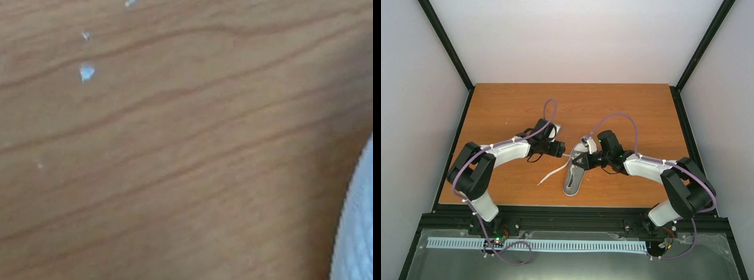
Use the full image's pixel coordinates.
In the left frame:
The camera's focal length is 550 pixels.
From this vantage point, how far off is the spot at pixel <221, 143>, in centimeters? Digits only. 14.5
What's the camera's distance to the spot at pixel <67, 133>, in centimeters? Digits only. 13.2
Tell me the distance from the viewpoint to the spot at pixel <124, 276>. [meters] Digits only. 0.130
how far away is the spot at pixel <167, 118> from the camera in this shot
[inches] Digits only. 5.6
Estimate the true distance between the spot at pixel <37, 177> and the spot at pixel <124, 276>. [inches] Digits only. 1.3
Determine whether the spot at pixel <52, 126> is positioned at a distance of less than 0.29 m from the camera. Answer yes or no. Yes.
